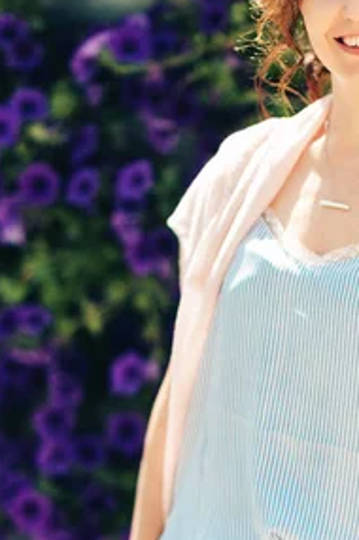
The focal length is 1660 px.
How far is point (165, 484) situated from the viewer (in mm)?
2110

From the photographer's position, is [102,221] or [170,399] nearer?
[170,399]

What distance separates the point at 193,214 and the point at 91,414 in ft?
2.39

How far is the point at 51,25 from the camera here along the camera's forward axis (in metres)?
2.85

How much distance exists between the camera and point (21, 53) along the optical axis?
9.14 feet

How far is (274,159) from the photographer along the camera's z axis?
6.69ft

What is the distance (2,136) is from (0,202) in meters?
0.11

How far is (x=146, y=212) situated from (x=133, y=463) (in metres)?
0.42

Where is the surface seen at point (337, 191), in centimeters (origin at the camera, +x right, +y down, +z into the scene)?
(19, -9, 196)

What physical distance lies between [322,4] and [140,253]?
856mm

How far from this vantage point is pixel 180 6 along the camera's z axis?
2745mm

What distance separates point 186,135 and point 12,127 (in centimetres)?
29

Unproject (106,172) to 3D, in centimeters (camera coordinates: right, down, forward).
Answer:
(-12, -16, 273)

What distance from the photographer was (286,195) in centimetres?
203

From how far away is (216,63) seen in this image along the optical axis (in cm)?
271

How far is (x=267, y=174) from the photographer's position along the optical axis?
2029mm

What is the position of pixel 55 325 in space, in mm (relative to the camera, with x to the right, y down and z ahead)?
(-203, 92, 2722)

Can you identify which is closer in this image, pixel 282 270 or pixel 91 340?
pixel 282 270

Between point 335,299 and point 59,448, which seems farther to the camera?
point 59,448

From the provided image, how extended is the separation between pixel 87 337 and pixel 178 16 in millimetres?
551

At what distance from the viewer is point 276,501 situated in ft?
6.09
